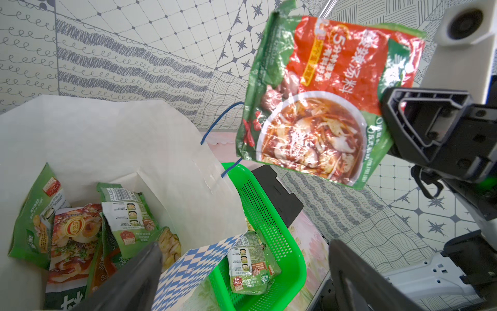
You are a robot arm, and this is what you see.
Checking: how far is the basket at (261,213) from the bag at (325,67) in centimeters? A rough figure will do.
51 cm

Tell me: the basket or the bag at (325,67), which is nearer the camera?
the bag

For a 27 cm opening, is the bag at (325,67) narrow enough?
yes

